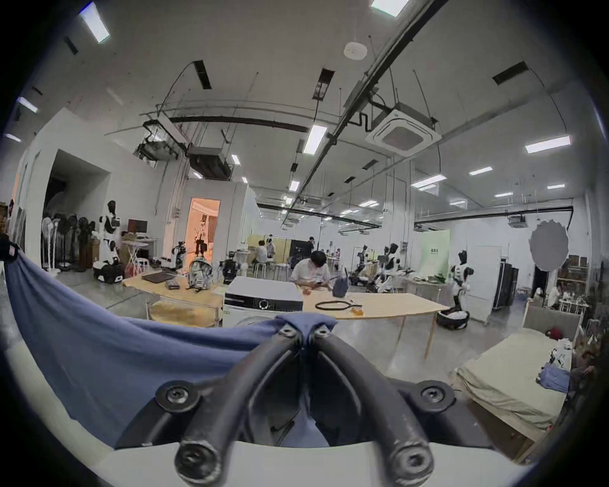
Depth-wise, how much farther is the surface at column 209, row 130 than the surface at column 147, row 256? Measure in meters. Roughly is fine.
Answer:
1.5
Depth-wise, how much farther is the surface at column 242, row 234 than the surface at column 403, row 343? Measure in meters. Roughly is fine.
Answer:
4.3
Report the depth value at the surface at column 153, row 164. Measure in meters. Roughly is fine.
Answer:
4.4
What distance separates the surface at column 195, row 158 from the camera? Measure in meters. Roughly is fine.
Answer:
4.3
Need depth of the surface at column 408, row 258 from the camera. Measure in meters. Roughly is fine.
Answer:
6.1
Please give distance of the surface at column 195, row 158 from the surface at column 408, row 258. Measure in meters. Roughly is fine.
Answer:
8.0
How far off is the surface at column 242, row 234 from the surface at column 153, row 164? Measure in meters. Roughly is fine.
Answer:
4.4
